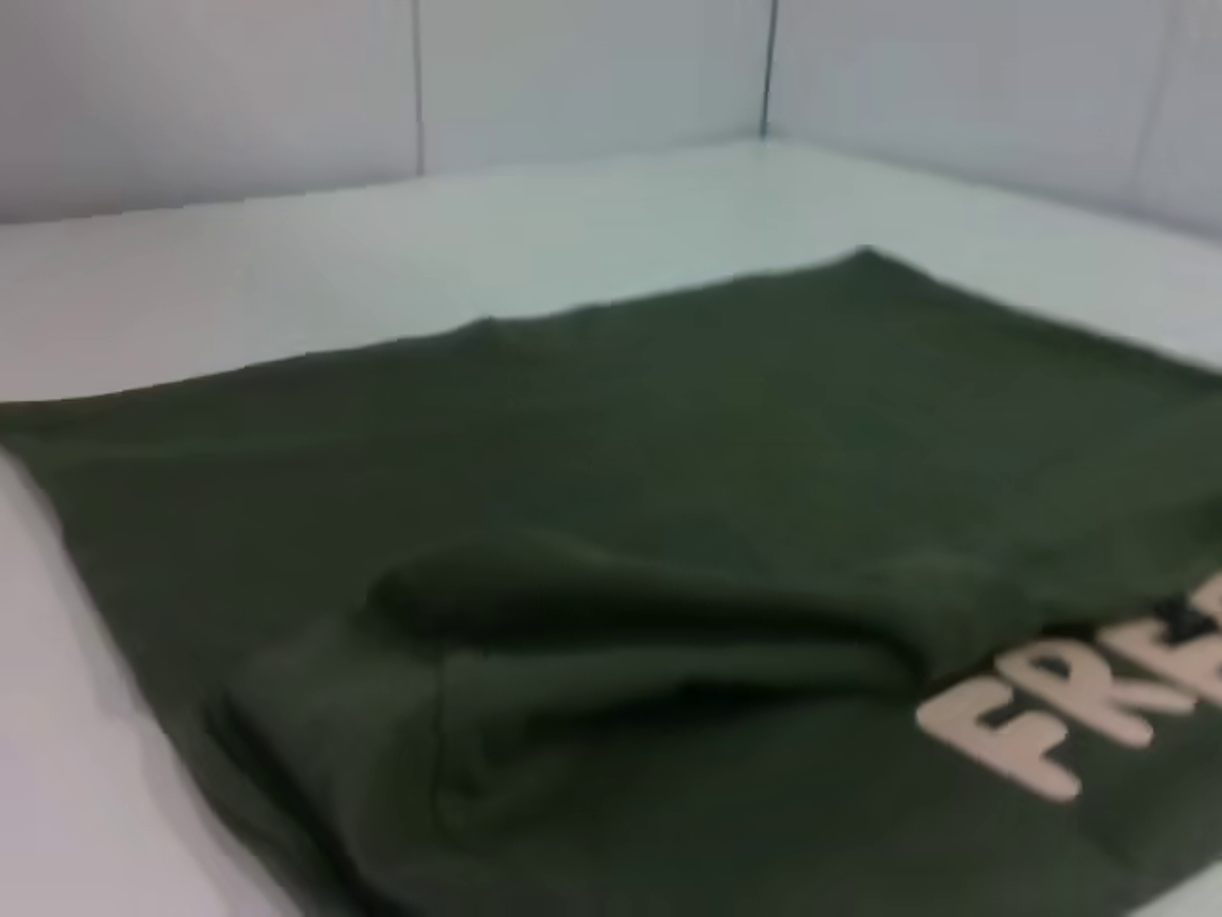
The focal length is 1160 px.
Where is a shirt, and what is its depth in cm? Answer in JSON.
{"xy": [671, 438], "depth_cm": 48.8}
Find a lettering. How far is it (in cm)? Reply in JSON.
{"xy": [1072, 705], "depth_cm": 33.0}
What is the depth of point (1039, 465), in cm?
47.1
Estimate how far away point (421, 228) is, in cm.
78.1
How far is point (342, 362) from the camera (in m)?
0.56
